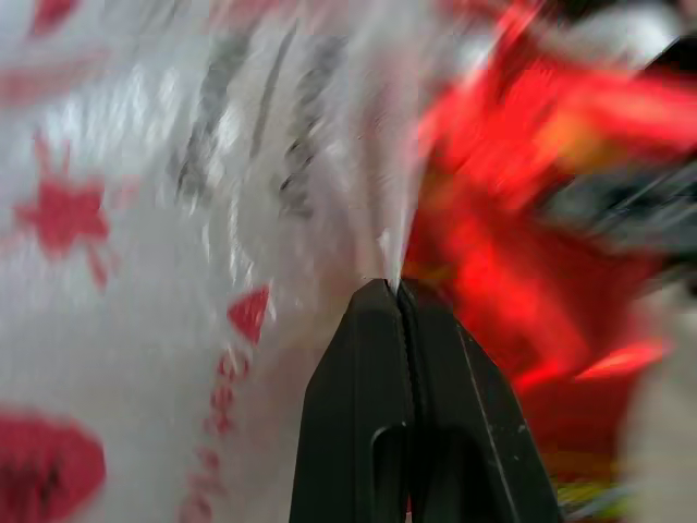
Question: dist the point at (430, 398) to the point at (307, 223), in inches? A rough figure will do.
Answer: Approx. 2 inches

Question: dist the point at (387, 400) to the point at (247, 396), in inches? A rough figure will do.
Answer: Approx. 2 inches

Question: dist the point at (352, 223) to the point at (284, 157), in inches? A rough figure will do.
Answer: Approx. 1 inch

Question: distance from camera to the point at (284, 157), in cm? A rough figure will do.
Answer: Approx. 11 centimetres

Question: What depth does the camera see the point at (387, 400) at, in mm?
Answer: Approx. 61 millimetres

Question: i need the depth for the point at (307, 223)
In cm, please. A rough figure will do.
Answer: Approx. 11 centimetres

